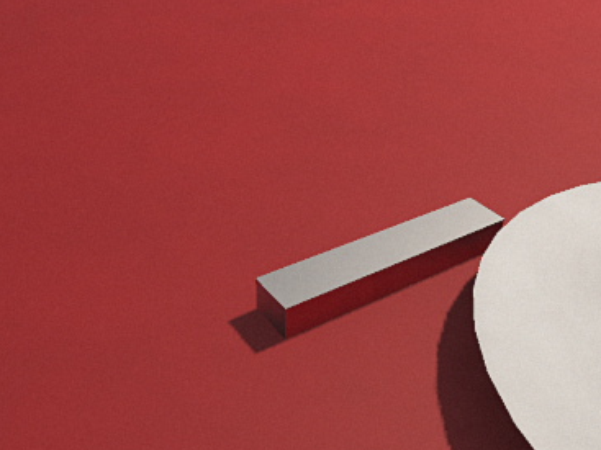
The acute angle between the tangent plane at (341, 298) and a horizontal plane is 90°.
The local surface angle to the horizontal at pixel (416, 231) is 0°.
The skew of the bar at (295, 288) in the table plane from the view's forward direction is 56°.
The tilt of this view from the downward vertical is 56°.
